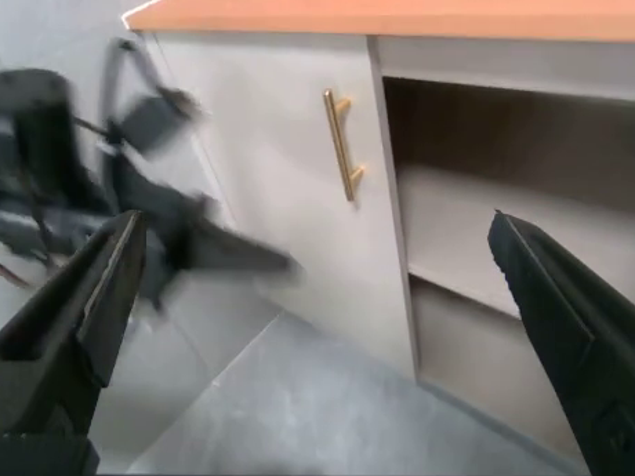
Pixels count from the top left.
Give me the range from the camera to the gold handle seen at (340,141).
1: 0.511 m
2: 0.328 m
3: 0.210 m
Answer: 1
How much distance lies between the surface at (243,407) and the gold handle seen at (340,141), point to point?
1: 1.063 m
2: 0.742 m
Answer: 2
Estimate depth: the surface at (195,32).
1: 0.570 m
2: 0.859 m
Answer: 1
